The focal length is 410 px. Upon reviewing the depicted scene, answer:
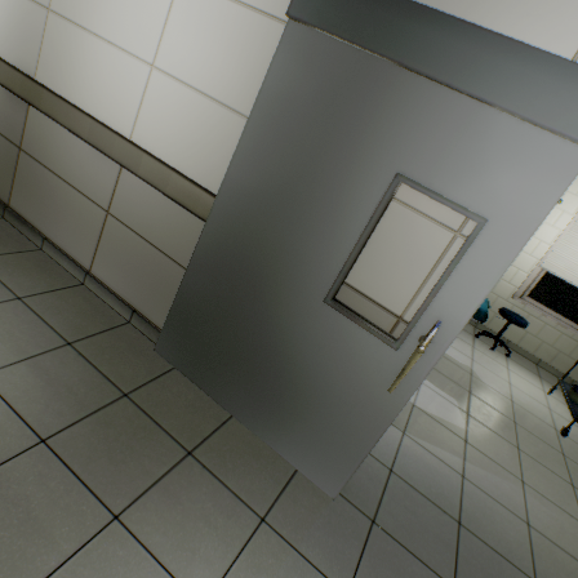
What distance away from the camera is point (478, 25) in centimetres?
172

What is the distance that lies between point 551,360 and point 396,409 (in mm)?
5450

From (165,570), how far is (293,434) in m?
0.95

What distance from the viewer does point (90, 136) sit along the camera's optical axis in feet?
8.79

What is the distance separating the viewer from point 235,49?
86.1 inches

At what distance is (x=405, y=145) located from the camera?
6.11ft

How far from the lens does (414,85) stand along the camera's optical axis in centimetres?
180

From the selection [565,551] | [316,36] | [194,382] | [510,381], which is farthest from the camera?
[510,381]

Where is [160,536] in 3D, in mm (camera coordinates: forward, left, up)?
(1810, 556, -1063)

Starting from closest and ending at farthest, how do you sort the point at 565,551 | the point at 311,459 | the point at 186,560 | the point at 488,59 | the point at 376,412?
the point at 488,59, the point at 186,560, the point at 376,412, the point at 311,459, the point at 565,551

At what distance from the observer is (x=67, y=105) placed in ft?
8.90

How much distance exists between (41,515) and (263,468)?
1110 mm

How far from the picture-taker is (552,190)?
1671 mm

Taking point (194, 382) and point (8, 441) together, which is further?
point (194, 382)

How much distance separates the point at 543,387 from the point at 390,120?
5.28 meters

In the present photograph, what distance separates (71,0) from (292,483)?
331cm

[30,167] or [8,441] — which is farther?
[30,167]

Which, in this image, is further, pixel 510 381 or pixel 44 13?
pixel 510 381

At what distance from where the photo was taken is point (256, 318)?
2.38 meters

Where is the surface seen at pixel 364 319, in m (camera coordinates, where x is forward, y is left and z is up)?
(2.15, -0.39, -0.15)

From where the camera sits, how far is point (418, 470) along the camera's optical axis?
3.00m

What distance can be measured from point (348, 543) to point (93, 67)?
3.23 metres

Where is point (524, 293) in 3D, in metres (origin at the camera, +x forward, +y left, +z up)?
(6.42, -3.59, -0.06)
